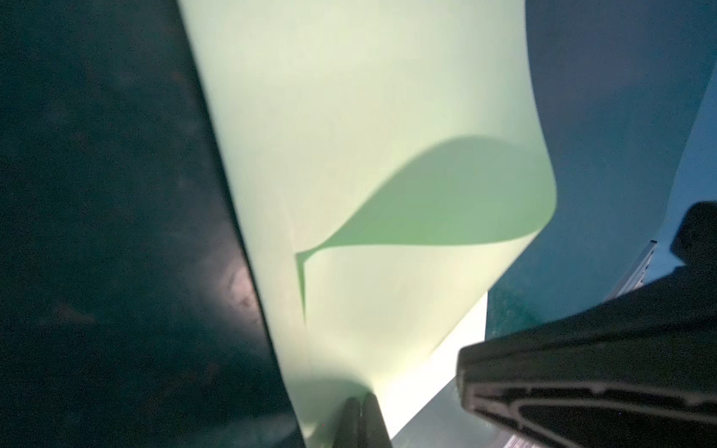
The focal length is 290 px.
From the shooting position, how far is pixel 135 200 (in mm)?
46

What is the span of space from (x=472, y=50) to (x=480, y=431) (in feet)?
0.68

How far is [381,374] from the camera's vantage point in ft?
0.32

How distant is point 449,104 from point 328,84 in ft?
0.11

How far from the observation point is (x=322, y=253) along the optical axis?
0.222 feet

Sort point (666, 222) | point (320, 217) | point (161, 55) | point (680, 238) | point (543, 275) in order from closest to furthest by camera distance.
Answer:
point (161, 55) → point (320, 217) → point (680, 238) → point (543, 275) → point (666, 222)

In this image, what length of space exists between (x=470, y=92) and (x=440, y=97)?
1.3cm

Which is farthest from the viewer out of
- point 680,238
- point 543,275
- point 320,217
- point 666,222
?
point 666,222

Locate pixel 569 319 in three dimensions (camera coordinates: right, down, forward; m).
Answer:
(0.060, 0.026, 0.080)

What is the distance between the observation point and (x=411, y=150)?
0.231 feet

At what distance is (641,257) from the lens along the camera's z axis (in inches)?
16.98

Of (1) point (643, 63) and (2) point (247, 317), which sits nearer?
(2) point (247, 317)

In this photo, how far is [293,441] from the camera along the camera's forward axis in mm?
81

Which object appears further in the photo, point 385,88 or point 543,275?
point 543,275

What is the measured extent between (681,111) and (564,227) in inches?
11.08

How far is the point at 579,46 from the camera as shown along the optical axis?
123 mm

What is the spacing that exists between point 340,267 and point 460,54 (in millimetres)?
58

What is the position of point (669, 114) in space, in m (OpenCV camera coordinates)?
(0.293, -0.096, 0.269)

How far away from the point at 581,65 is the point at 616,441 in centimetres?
13.6

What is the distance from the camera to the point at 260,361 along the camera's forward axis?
0.07 m

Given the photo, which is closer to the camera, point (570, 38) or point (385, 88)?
point (385, 88)

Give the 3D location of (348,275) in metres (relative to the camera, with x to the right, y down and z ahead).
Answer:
(-0.003, 0.013, 0.074)

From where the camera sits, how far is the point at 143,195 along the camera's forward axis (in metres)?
0.05
